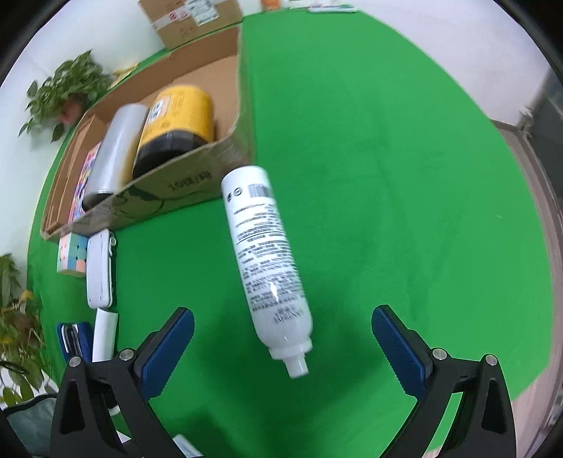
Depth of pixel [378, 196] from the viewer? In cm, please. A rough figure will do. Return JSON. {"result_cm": 18}
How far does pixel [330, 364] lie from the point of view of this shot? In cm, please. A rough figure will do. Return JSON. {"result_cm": 17}
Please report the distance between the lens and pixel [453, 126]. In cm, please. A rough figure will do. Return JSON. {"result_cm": 19}
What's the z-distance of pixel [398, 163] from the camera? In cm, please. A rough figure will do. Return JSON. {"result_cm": 19}
